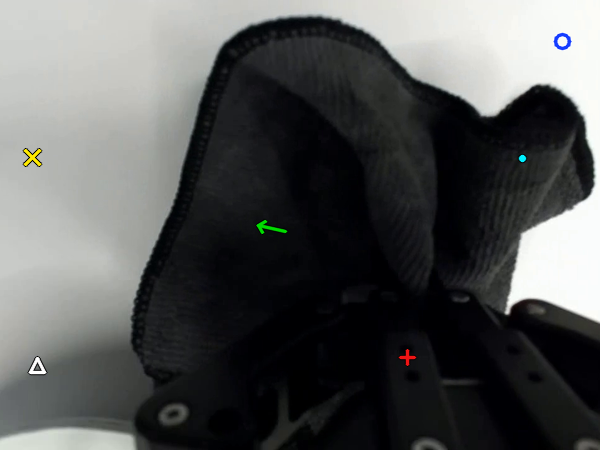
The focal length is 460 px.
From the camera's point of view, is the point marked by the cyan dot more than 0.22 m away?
No.
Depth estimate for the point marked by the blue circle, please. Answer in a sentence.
The point marked by the blue circle sits about 0.192 m away.
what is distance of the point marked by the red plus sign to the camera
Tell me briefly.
Depth: 0.094 m.
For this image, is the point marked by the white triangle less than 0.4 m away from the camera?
Yes.
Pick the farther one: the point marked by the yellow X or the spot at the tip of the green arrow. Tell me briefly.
The point marked by the yellow X.
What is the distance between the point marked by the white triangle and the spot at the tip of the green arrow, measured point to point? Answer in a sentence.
I get 0.118 m.
